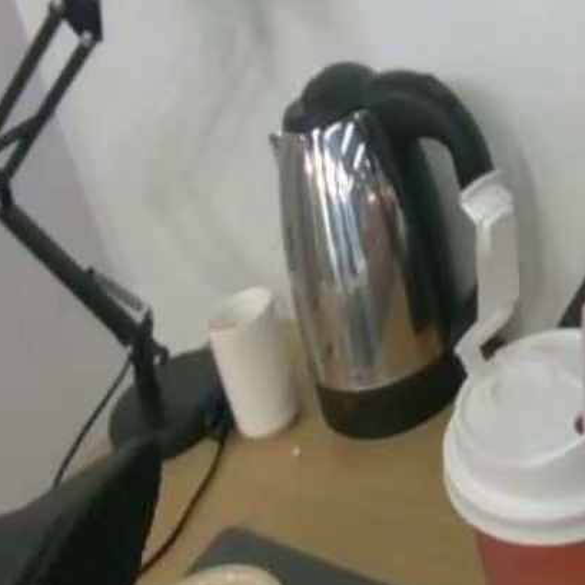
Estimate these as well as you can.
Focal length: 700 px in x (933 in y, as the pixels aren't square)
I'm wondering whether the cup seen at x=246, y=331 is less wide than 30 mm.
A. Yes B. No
B
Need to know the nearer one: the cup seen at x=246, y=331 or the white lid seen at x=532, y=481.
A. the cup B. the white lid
B
